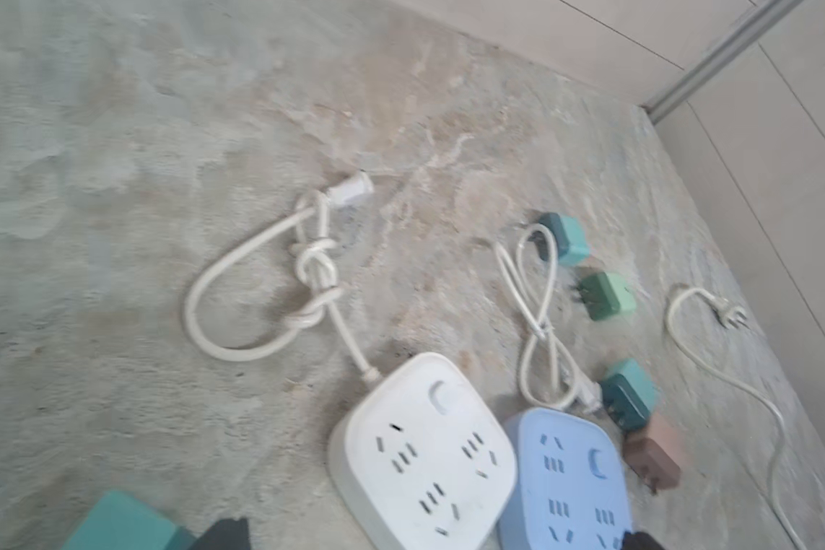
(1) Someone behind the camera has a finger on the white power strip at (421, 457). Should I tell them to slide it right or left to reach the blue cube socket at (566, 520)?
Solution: right
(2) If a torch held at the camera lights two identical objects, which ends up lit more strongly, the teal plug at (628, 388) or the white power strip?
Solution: the white power strip
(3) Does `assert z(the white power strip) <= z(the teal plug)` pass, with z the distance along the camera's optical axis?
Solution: yes
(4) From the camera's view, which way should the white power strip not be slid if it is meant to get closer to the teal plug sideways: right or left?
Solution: left
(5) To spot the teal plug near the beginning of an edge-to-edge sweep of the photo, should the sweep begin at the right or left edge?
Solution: right
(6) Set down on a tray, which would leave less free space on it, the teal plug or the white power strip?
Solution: the white power strip
